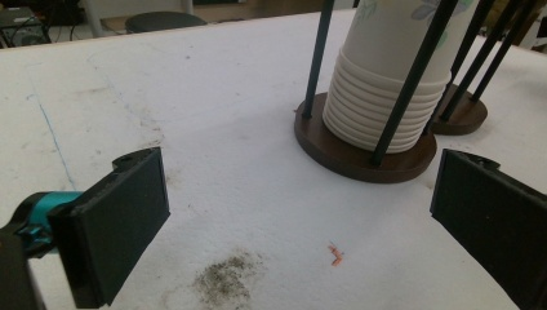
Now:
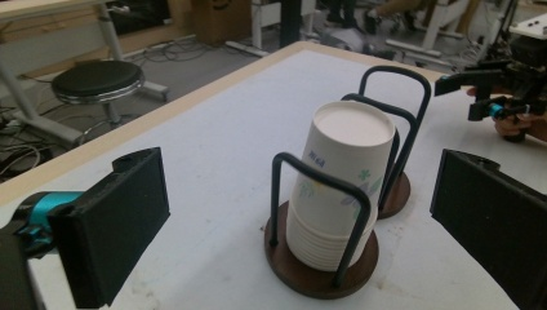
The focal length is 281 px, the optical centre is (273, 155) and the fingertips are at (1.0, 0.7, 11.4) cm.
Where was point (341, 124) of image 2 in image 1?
out of view
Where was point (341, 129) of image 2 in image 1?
out of view
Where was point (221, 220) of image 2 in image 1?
[252, 96]
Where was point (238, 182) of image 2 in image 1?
[278, 75]
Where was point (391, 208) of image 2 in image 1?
[458, 122]
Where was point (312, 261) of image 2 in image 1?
[349, 129]
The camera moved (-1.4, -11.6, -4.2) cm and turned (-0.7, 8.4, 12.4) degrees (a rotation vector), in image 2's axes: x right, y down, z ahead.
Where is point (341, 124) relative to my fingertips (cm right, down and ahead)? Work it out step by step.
In image 1: out of view, so can't triangulate
Depth by eye: about 18.6 cm
Right of the camera = (x - centre x) * depth / focal length = (341 - 273) * 18.6 / 281 = 4.5 cm
Down from the camera = (y - centre y) * depth / focal length = (124 - 155) * 18.6 / 281 = -2.1 cm
From the fingertips = (right, down, depth) - fingertips = (4.5, -2.1, 18.6) - (1.0, 0.7, 11.4) = (3.5, -2.8, 7.2) cm
Would the fingertips close on that exact spot? no
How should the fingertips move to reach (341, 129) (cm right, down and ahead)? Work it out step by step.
In image 1: out of view, so can't triangulate
Depth by eye: about 18.1 cm
Right of the camera = (x - centre x) * depth / focal length = (341 - 273) * 18.1 / 281 = 4.4 cm
Down from the camera = (y - centre y) * depth / focal length = (129 - 155) * 18.1 / 281 = -1.7 cm
From the fingertips = (right, down, depth) - fingertips = (4.4, -1.7, 18.1) - (1.0, 0.7, 11.4) = (3.4, -2.4, 6.7) cm
Would the fingertips close on that exact spot? no
